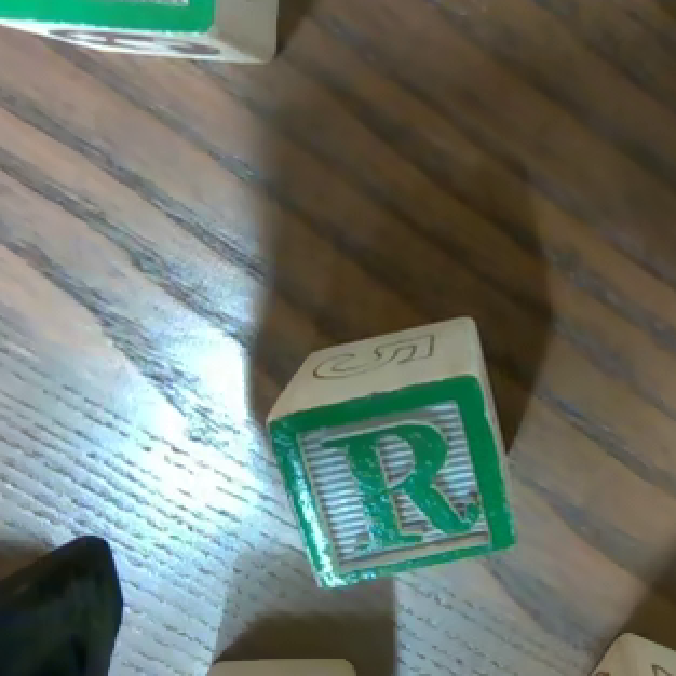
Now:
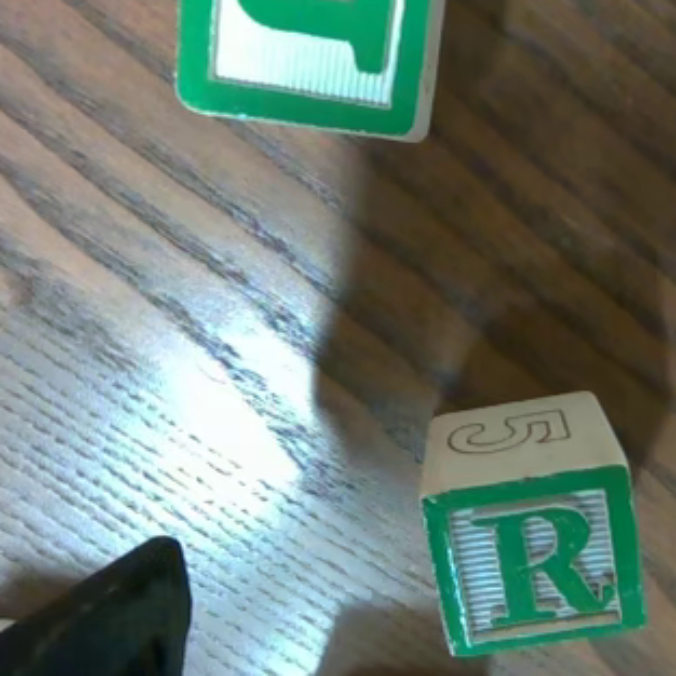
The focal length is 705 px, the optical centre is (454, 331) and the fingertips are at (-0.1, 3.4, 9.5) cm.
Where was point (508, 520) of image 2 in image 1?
[360, 439]
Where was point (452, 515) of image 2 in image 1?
[303, 438]
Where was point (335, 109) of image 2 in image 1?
[132, 9]
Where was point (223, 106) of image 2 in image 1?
[11, 12]
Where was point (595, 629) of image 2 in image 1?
[463, 551]
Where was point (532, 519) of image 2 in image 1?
[386, 438]
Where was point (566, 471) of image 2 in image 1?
[415, 385]
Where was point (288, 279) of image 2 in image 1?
[148, 216]
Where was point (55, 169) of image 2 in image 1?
out of view
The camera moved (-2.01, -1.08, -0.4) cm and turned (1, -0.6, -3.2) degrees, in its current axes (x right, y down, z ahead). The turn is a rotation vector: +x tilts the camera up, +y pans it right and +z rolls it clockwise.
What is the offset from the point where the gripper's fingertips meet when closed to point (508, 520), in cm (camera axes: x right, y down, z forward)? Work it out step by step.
In image 1: (360, 439)
Lens distortion: small
Without the rotation = (360, 439) rotated by (-1, 0.6, 3.2) degrees = (361, 446)
Shift in x = 361 - 508 = -147 px
Pixels from centre = 361 - 454 = -93 px
Depth = (focal length * move right - pixels from centre * move ahead) / shift = (705 * (-2.01) - (-93) * (-0.4)) / (-147) = (-1417.05 - 37.2) / (-147) = -1454.25 / (-147) = 9.9 cm
Right of the camera = (x - centre x) * depth / focal length = (508 - 454) * 9.9 / 705 = 0.8 cm
Down from the camera = (y - centre y) * depth / focal length = (520 - 331) * 9.9 / 705 = 2.7 cm
Offset = (right, down, depth) - fingertips = (0.8, 2.7, 9.9) - (-0.1, 3.4, 9.5) = (0.9, -0.7, 0.4) cm
Would the fingertips close on that exact spot? maybe
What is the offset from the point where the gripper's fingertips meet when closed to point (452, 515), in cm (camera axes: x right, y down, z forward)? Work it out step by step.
In image 1: (303, 438)
Lens distortion: small
Without the rotation = (303, 438) rotated by (-1, 0.6, 3.2) degrees = (304, 442)
Shift in x = 304 - 452 = -148 px
Pixels from centre = 304 - 454 = -150 px
Depth = (focal length * move right - pixels from centre * move ahead) / shift = (705 * (-2.01) - (-150) * (-0.4)) / (-148) = (-1417.05 - 60) / (-148) = -1477.05 / (-148) = 10.0 cm
Right of the camera = (x - centre x) * depth / focal length = (452 - 454) * 10.0 / 705 = 0.0 cm
Down from the camera = (y - centre y) * depth / focal length = (515 - 331) * 10.0 / 705 = 2.6 cm
Offset = (right, down, depth) - fingertips = (0.0, 2.6, 10.0) - (-0.1, 3.4, 9.5) = (0.1, -0.8, 0.5) cm
Would the fingertips close on that exact spot? maybe
